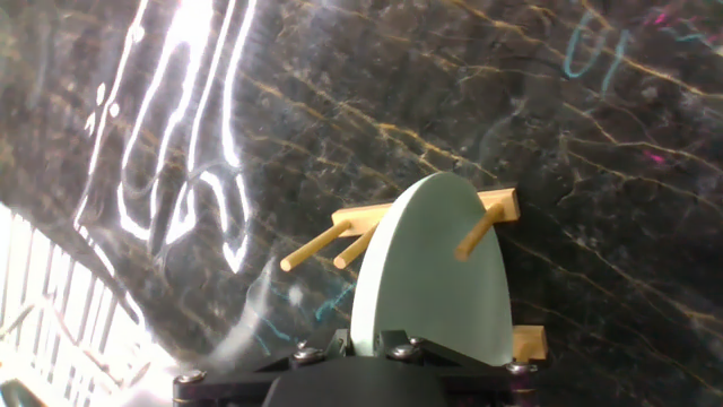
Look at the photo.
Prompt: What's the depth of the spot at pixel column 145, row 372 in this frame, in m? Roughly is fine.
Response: 0.66m.

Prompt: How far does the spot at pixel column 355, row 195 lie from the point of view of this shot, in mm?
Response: Close to 434mm.

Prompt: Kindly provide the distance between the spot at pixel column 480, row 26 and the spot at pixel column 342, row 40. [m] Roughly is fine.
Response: Estimated: 0.11m.

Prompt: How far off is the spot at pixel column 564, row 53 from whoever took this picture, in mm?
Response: The spot at pixel column 564, row 53 sits about 329mm away.

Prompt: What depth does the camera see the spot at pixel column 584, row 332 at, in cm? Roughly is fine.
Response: I'd say 38cm.

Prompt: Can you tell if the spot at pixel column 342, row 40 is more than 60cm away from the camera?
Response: nope

